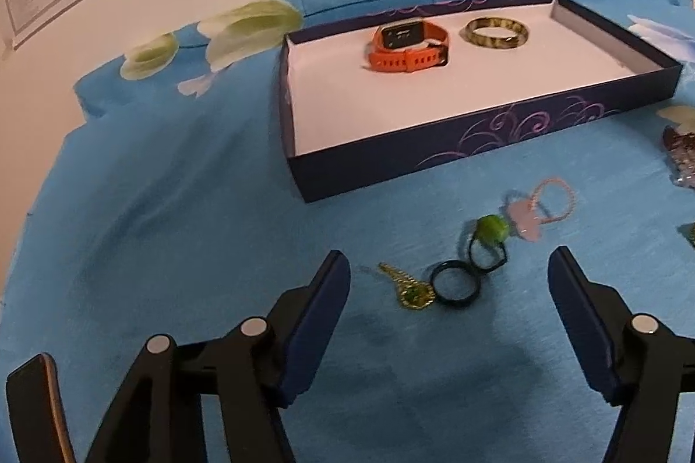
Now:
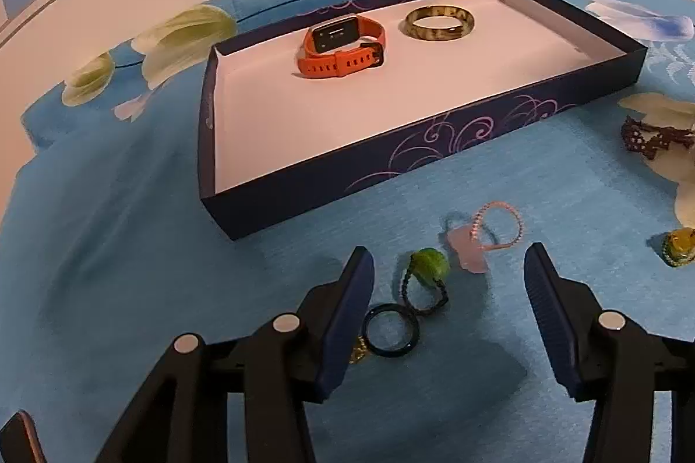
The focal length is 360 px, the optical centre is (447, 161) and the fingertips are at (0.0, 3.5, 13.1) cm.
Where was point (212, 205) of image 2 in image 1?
[295, 165]
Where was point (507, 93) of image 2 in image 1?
[561, 93]
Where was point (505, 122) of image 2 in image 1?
[559, 119]
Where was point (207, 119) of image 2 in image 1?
[285, 95]
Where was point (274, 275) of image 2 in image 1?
[344, 235]
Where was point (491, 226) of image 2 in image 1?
[545, 204]
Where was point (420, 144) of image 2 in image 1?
[486, 130]
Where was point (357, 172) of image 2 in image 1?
[430, 150]
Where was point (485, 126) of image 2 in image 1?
[542, 120]
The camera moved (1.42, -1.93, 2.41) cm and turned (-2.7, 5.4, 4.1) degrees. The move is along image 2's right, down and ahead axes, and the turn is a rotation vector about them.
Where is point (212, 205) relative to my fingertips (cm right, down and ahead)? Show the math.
Match in image 1: (295, 165)
Lens distortion: too large to triangulate
Estimated depth ≈ 13.1 cm
Right of the camera ≈ -10.2 cm
Down from the camera ≈ 1.9 cm
Offset = (right, down, depth) - fingertips = (-10.2, 1.9, 13.1) - (0.0, 3.5, 13.1) = (-10.2, -1.6, 0.0) cm
Would the fingertips close on that exact spot? no
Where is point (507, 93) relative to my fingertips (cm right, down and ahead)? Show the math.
Match in image 1: (561, 93)
Lens distortion: too large to triangulate
Estimated depth ≈ 18.1 cm
Right of the camera = (x - centre x) × depth / focal length = (507 - 447) × 18.1 / 360 = 3.0 cm
Down from the camera = (y - centre y) × depth / focal length = (93 - 161) × 18.1 / 360 = -3.4 cm
Offset = (right, down, depth) - fingertips = (3.0, -3.4, 18.1) - (0.0, 3.5, 13.1) = (3.0, -6.9, 5.0) cm
Would the fingertips close on that exact spot? no
